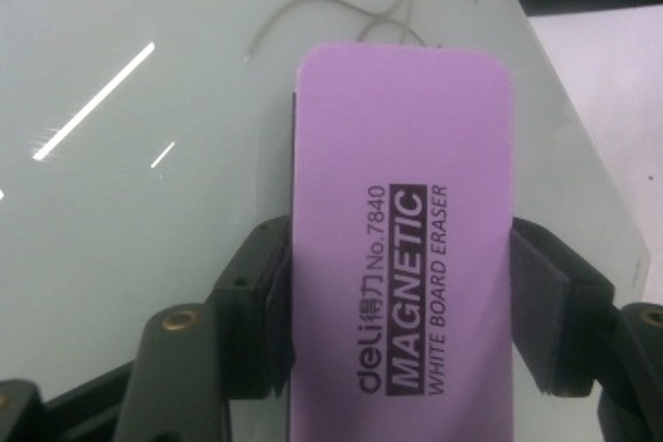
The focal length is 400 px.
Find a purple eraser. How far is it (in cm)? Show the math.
Pixel: (402, 199)
Edge pixels: (293, 243), (507, 243)
Size in the image = 507 − 293 = 214 px
Real size ≈ 4.4 cm
Depth = focal length × real size / size in the image = 400 × 4.4 / 214 = 8.2 cm
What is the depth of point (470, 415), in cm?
7.9
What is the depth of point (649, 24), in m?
0.402
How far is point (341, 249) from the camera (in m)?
0.078
